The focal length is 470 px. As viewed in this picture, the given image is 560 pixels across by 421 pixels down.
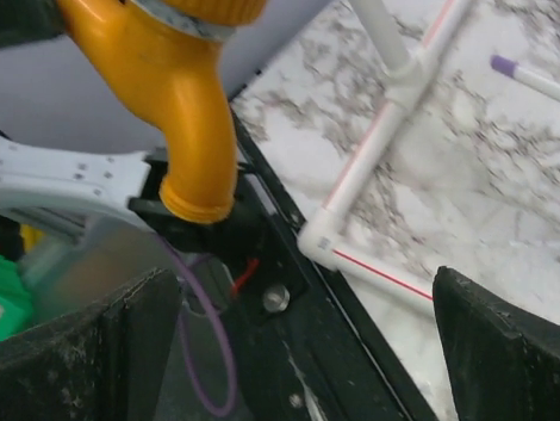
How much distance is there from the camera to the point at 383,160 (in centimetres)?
47.3

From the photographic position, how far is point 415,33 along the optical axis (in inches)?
20.60

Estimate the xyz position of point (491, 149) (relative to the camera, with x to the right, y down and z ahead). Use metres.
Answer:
(0.190, -0.055, 0.405)

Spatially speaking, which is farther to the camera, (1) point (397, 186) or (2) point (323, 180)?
(2) point (323, 180)

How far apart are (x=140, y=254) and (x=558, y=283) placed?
0.50m

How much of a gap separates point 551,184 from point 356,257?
171 mm

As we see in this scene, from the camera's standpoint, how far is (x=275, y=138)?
0.59 meters

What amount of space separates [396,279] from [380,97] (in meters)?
0.23

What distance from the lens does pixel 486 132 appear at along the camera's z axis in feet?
1.36

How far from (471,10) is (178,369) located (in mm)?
500

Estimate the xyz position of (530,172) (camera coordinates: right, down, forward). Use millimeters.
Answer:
(211, -32, 375)

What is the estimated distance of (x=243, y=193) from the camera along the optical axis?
1.883 ft

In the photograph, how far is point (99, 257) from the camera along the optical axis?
69.6 centimetres

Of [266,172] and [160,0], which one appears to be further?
[266,172]

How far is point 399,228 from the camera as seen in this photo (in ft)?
1.40

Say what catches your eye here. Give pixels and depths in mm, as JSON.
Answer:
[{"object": "faucet", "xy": [175, 38], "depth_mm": 113}]

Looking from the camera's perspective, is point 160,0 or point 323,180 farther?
point 323,180

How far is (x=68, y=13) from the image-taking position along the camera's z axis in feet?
0.44
